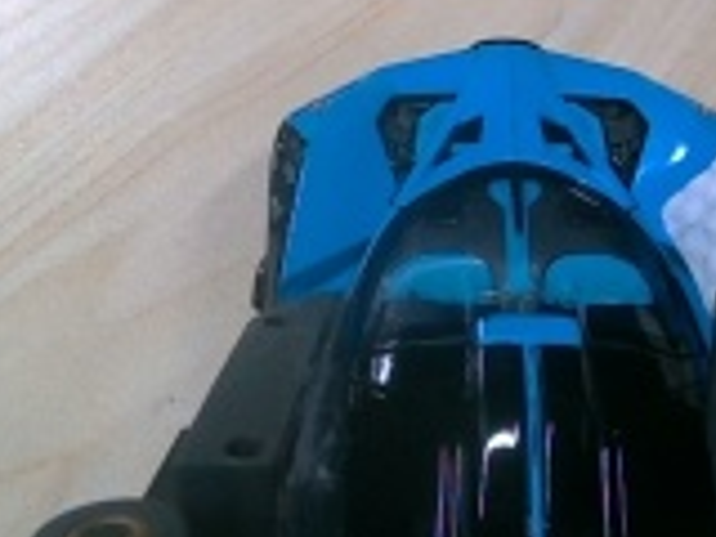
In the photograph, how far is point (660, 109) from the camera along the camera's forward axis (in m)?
0.129

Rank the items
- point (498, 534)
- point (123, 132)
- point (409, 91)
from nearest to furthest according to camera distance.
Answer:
point (498, 534), point (409, 91), point (123, 132)

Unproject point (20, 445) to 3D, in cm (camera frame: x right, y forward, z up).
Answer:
(-4.8, 14.2, -2.5)

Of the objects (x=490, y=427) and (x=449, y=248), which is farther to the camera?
(x=449, y=248)

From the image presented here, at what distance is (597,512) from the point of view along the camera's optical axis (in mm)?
84

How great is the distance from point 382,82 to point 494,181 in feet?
0.091

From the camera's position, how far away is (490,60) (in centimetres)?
14.2

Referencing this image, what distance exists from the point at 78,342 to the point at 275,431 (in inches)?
3.32

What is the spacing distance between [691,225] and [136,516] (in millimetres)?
71

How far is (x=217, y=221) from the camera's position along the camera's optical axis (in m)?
0.159

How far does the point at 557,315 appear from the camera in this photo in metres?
0.094

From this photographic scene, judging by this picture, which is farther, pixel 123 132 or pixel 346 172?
pixel 123 132

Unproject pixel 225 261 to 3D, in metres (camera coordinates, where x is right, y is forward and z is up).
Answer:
(-0.020, 0.155, 0.001)

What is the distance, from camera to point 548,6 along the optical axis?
7.02 inches

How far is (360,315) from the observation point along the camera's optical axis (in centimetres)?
10.2

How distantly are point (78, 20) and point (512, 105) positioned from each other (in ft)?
0.305

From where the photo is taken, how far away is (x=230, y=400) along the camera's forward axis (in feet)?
0.258
